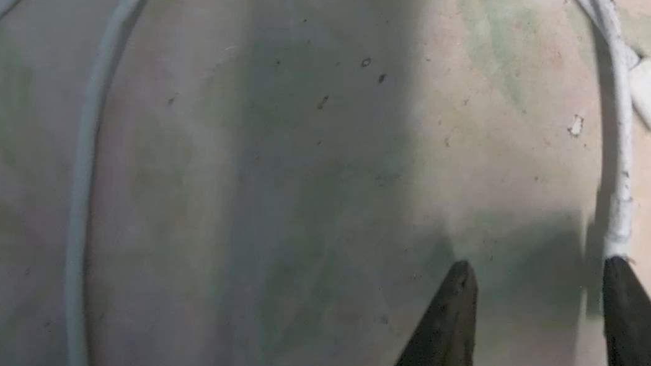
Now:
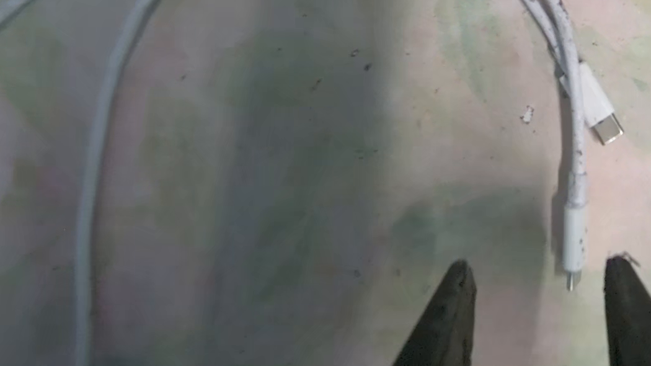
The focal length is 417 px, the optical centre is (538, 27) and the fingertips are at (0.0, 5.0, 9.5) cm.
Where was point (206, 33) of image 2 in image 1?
[193, 48]
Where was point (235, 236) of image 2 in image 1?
[243, 280]
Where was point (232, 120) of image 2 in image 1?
[229, 147]
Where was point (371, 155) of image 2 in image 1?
[393, 181]
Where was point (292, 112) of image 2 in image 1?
[298, 135]
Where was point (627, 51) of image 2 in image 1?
out of view
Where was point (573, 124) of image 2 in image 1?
[619, 137]
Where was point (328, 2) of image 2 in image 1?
[331, 3]
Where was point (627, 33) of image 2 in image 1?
out of view
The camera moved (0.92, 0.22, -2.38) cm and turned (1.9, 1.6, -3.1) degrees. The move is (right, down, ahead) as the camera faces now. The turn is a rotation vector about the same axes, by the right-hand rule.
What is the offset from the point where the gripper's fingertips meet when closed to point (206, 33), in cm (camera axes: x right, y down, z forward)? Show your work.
In image 1: (193, 48)
Lens distortion: small
Corrected for the turn = (193, 48) rotated by (-1.9, -1.6, 3.1) degrees = (171, 43)
Parallax in x = 171 - 206 = -35 px
Pixels from centre = 171 - 538 = -367 px
Depth = (focal length * move right - pixels from centre * move ahead) / parallax = (417 * 0.92 - (-367) * (-2.38)) / (-35) = (383.64 - 873.46) / (-35) = -489.82 / (-35) = 14.0 cm
Right of the camera = (x - centre x) * depth / focal length = (206 - 538) * 14.0 / 417 = -11.1 cm
Down from the camera = (y - centre y) * depth / focal length = (33 - 27) * 14.0 / 417 = 0.2 cm
From the fingertips = (right, down, depth) - fingertips = (-11.1, 0.2, 14.0) - (0.0, 5.0, 9.5) = (-11.1, -4.8, 4.5) cm
Between the fingers? no
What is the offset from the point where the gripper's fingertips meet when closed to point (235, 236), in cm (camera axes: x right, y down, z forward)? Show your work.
In image 1: (243, 280)
Lens distortion: small
Corrected for the turn = (243, 280) rotated by (-1.9, -1.6, 3.1) degrees = (204, 287)
Parallax in y = 287 - 236 = 51 px
Pixels from centre = 287 - 27 = 260 px
Depth = (focal length * move down - pixels from centre * move ahead) / parallax = (417 * 0.22 - 260 * (-2.38)) / 51 = (91.74 - (-618.8)) / 51 = 710.54 / 51 = 13.9 cm
Right of the camera ≈ -10.1 cm
Down from the camera ≈ 6.5 cm
From the fingertips = (right, down, depth) - fingertips = (-10.1, 6.5, 13.9) - (0.0, 5.0, 9.5) = (-10.1, 1.5, 4.4) cm
Between the fingers? no
